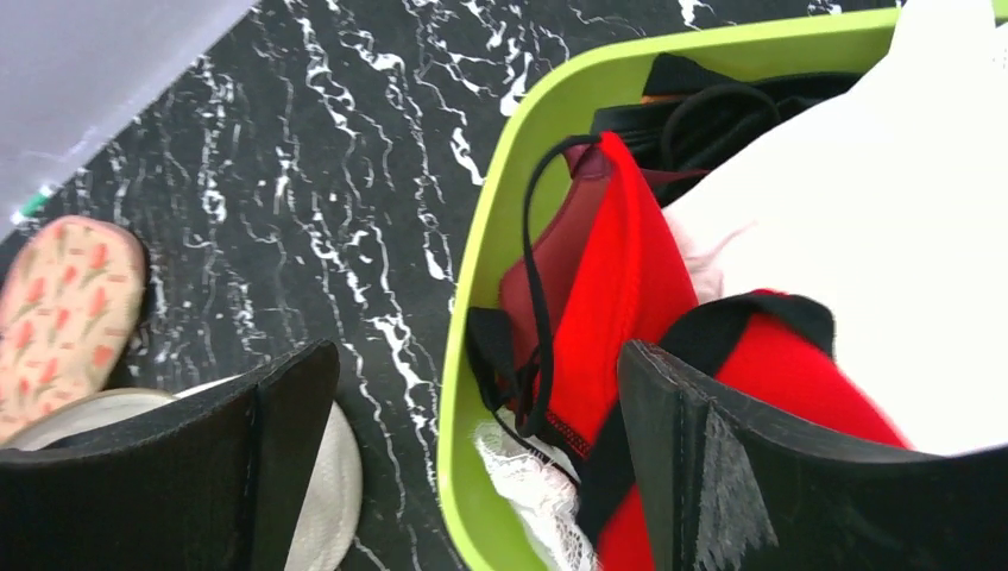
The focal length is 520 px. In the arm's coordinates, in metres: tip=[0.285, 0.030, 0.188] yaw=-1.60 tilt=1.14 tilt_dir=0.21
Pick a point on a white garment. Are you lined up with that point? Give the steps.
White garment: at (849, 214)
Spot straight below the gripper: (562, 365)
Offset right in the image ≈ 0.111 m
Offset up in the image ≈ 0.051 m
Image right, in the arm's axes = (cos(yaw), sin(yaw)) = (cos(-1.60), sin(-1.60)) = (-0.029, -1.000)
Image up, in the arm's axes = (-sin(yaw), cos(yaw)) = (1.000, -0.029)
Move = offset right × image right + offset up × image up = 0.111 × (-0.029, -1.000) + 0.051 × (1.000, -0.029) = (0.048, -0.112) m
New position = tip + move = (0.285, 0.030) + (0.048, -0.112) = (0.333, -0.082) m
Length of the move = √(0.048² + (-0.112)²) = 0.122 m
Lined up (within 0.02 m)? 0.122 ≥ 0.02, so no
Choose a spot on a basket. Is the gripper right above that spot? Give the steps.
Basket: at (820, 42)
Spot straight below the gripper: (562, 365)
Offset right in the image ≈ 0.113 m
Offset up in the image ≈ 0.134 m
Image right, in the arm's axes = (cos(yaw), sin(yaw)) = (cos(-1.60), sin(-1.60)) = (-0.029, -1.000)
Image up, in the arm's axes = (-sin(yaw), cos(yaw)) = (1.000, -0.029)
Move = offset right × image right + offset up × image up = 0.113 × (-0.029, -1.000) + 0.134 × (1.000, -0.029) = (0.131, -0.117) m
New position = tip + move = (0.285, 0.030) + (0.131, -0.117) = (0.416, -0.087) m
Length of the move = √(0.131² + (-0.117)²) = 0.176 m
Lined up (within 0.02 m)? 0.176 ≥ 0.02, so no
